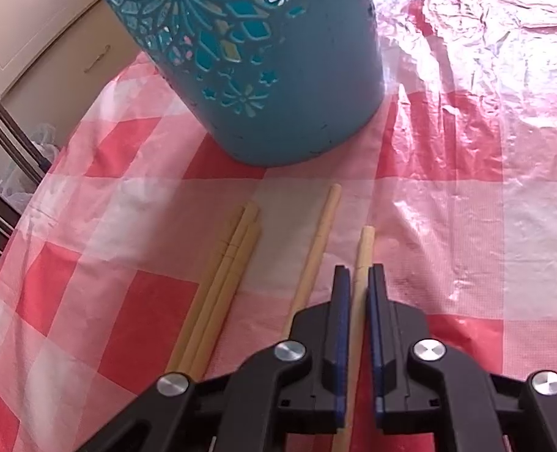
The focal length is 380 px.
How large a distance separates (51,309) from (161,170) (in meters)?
0.111

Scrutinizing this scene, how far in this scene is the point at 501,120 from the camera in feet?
0.464

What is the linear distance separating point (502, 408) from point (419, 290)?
0.062 metres

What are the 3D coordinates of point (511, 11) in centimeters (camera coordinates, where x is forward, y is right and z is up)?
(17.7, 14.4, 13.8)

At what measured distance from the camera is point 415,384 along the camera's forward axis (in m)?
0.071

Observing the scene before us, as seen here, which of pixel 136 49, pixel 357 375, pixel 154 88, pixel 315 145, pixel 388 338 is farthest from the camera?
pixel 136 49

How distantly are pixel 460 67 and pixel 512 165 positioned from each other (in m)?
0.073

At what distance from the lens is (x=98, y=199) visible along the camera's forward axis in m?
0.232

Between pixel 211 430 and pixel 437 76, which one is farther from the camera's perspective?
pixel 437 76

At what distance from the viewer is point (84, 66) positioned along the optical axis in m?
1.096

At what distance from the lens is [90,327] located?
174mm

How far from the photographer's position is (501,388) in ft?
0.214

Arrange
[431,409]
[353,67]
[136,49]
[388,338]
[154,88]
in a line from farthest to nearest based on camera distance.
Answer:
1. [136,49]
2. [154,88]
3. [353,67]
4. [388,338]
5. [431,409]

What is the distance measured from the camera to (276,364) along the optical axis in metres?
0.078

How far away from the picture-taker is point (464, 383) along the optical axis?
0.063 metres

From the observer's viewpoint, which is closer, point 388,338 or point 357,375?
point 388,338

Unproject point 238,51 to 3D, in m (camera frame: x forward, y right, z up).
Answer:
(0.124, -0.016, 0.062)

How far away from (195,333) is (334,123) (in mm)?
108

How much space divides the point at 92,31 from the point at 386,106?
1306 mm

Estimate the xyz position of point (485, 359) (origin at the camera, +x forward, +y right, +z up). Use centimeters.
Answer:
(9.7, 6.0, -4.3)

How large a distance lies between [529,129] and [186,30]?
0.480ft

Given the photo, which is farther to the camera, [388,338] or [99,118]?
[99,118]

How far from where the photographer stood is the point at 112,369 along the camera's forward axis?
15.4cm
